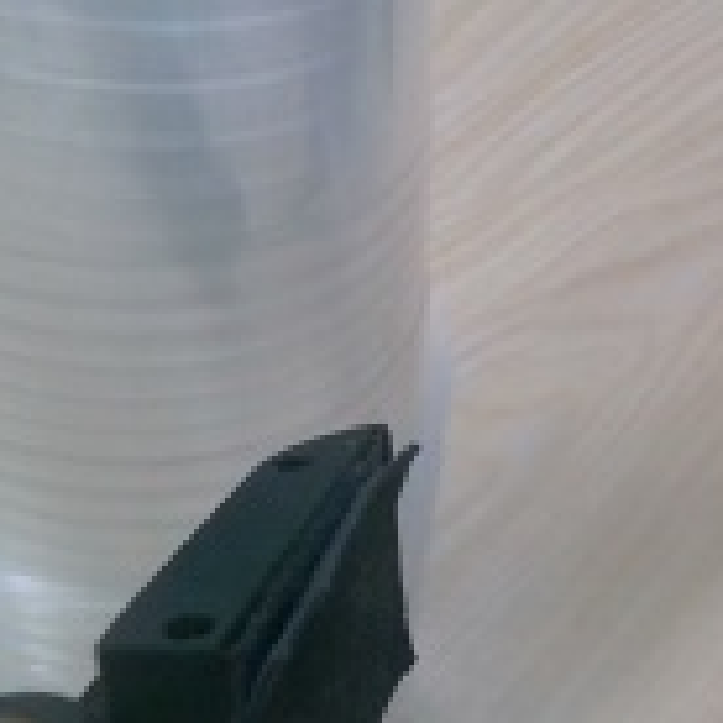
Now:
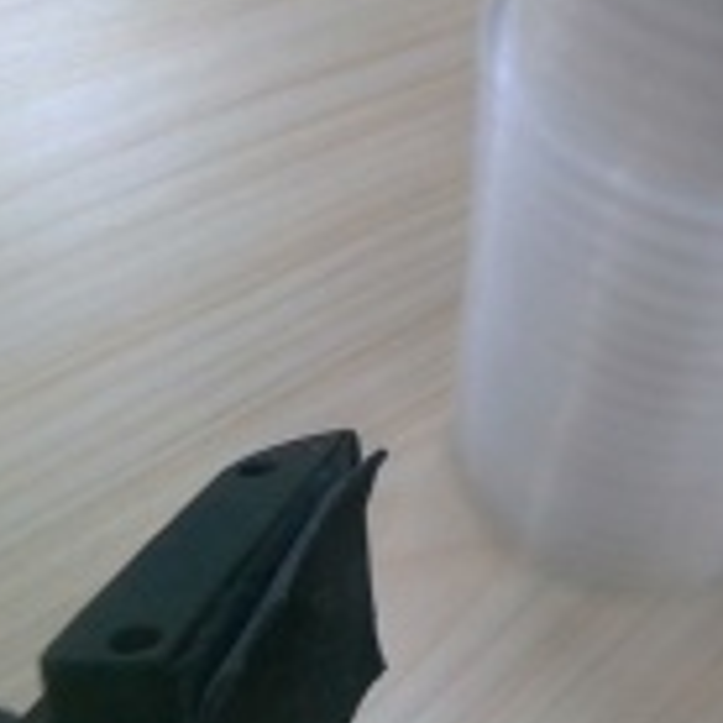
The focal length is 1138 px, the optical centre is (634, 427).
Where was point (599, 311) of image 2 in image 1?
[24, 668]
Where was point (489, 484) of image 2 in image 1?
out of view
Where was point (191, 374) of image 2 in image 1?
out of view
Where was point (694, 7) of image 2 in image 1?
out of view
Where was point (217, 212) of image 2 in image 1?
out of view
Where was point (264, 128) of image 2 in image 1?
out of view
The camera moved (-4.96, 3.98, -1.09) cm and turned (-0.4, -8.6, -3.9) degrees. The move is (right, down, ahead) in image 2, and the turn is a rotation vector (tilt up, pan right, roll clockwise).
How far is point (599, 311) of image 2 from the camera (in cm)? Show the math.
Same point in image 1: (24, 668)
Lens distortion: small
With the camera's turn undone = (24, 668) rotated by (0.4, 8.6, 3.9) degrees = (216, 611)
Parallax in x = 216 - 599 = -383 px
Pixels from centre = 216 - 634 = -418 px
Depth = (focal length · move right - pixels from centre · move ahead) / parallax = (1138 · (-4.96) - (-418) · (-1.09)) / (-383) = (-5644.48 - 455.62) / (-383) = -6100.1 / (-383) = 15.9 cm
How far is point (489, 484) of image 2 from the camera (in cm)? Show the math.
Same point in image 1: out of view, so can't triangulate
Estimated depth ≈ 20.1 cm
